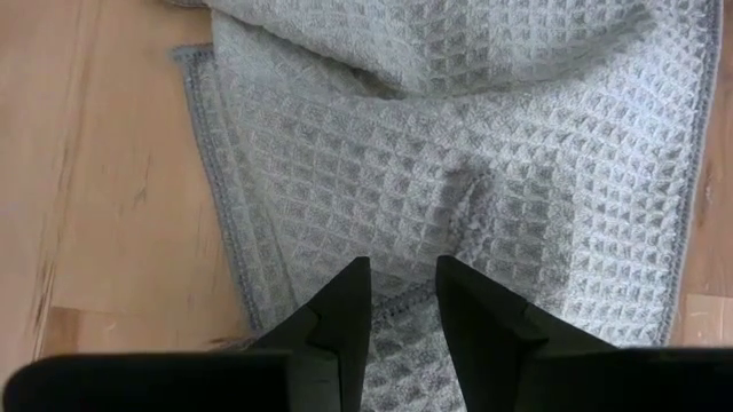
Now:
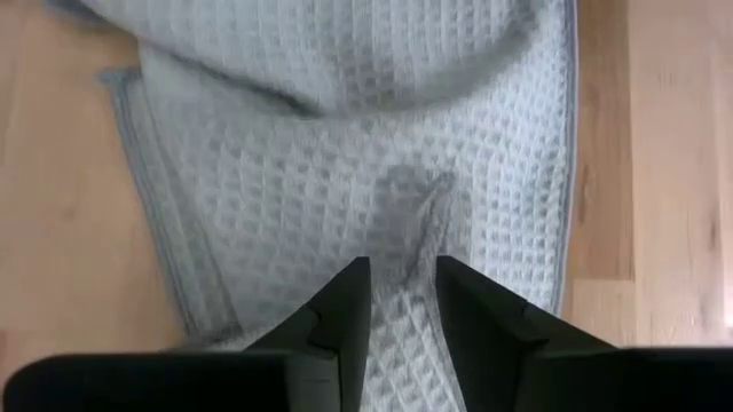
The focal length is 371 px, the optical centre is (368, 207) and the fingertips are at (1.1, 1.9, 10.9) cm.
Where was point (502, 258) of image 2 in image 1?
[606, 270]
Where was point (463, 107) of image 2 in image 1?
[573, 91]
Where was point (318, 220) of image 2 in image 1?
[395, 216]
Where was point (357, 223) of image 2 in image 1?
[438, 221]
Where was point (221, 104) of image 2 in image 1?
[296, 81]
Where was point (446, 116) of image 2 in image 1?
[553, 102]
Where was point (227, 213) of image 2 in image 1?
[296, 202]
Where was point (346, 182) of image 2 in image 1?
[431, 174]
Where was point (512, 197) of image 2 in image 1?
[621, 201]
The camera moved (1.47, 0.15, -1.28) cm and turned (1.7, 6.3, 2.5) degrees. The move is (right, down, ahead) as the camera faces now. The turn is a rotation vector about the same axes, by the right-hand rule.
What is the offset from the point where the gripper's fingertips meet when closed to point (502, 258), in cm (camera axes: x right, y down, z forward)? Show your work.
In image 1: (606, 270)
Lens distortion: small
Corrected for the turn = (606, 270) rotated by (-1.7, -6.3, -2.5) degrees = (556, 268)
Parallax in x = 556 − 502 = 54 px
Pixels from centre = 556 − 368 = 188 px
Depth = (focal length × move right − pixels from centre × move ahead) ÷ parallax = (371 × 1.47 − 188 × (-1.28)) ÷ 54 = (545.37 − (-240.64)) ÷ 54 = 786.01 ÷ 54 = 14.6 cm
Right of the camera = (x − centre x) × depth ÷ focal length = (502 − 368) × 14.6 ÷ 371 = 5.3 cm
Down from the camera = (y − centre y) × depth ÷ focal length = (258 − 207) × 14.6 ÷ 371 = 2.0 cm
From the fingertips = (right, down, depth) − fingertips = (5.3, 2.0, 14.6) − (1.1, 1.9, 10.9) = (4.2, 0.1, 3.7) cm
Between the fingers? no
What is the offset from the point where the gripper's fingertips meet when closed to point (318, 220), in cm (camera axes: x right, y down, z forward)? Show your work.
In image 1: (395, 216)
Lens distortion: small
Corrected for the turn = (395, 216) rotated by (-1.7, -6.3, -2.5) degrees = (355, 227)
Parallax in x = 355 − 318 = 37 px
Pixels from centre = 355 − 368 = -13 px
Depth = (focal length × move right − pixels from centre × move ahead) ÷ parallax = (371 × 1.47 − (-13) × (-1.28)) ÷ 37 = (545.37 − 16.64) ÷ 37 = 528.73 ÷ 37 = 14.3 cm
Right of the camera = (x − centre x) × depth ÷ focal length = (318 − 368) × 14.3 ÷ 371 = -1.9 cm
Down from the camera = (y − centre y) × depth ÷ focal length = (220 − 207) × 14.3 ÷ 371 = 0.5 cm
From the fingertips = (right, down, depth) − fingertips = (-1.9, 0.5, 14.3) − (1.1, 1.9, 10.9) = (-3.0, -1.4, 3.4) cm
Between the fingers? no
